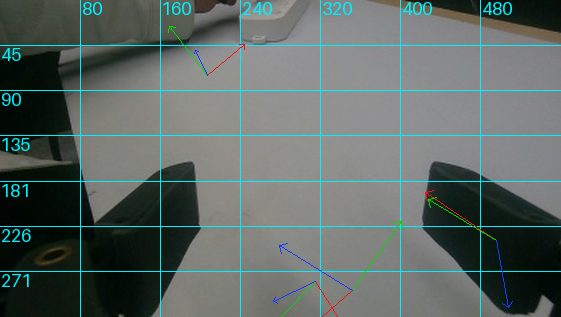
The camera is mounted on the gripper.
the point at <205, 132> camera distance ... 26.2 cm.
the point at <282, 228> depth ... 18.1 cm.
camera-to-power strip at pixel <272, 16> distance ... 39.8 cm.
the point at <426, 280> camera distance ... 15.2 cm.
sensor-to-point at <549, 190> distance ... 18.9 cm.
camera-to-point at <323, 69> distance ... 33.8 cm.
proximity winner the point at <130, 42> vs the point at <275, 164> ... The point at <275, 164>.
